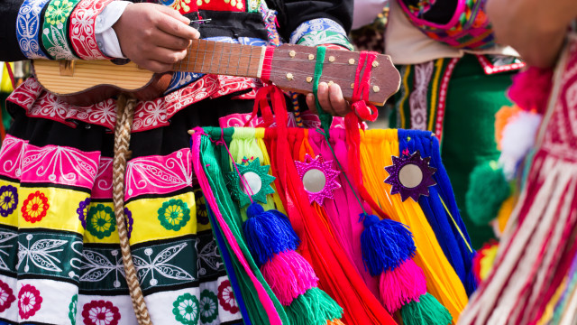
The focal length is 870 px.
From the look of it, the pink tassel at pixel (288, 275) is 4 feet from the camera.
The spot at (153, 139) lies at roughly 5 feet from the camera.
The blue tassel at pixel (268, 233) and the stringed instrument at pixel (215, 61) are 1 foot apart.
From where the picture was taken, the embroidered sleeve cuff at pixel (320, 33) is about 5 feet away.
The mirrored disc ornament at pixel (410, 176) appears at a camera distance of 5 feet.
The tassel at pixel (486, 192) has a depth from the camera of 3 feet.
